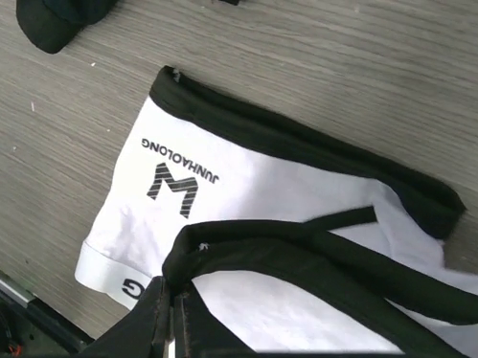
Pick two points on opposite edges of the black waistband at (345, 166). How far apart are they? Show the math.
Actual size ~ 18.3 cm
Edges: (156, 78), (458, 219)
Apparent size = sqrt((458 - 156)**2 + (219 - 78)**2) = 333 px
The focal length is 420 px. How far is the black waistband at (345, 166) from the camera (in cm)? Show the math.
Depth = focal length * actual size / apparent size = 420 * 18.3 / 333 = 23.1 cm
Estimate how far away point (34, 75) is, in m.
0.314
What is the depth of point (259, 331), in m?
0.224
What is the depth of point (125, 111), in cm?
28.3
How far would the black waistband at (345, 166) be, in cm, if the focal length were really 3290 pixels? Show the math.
Depth = focal length * actual size / apparent size = 3290 * 18.3 / 333 = 180.8 cm
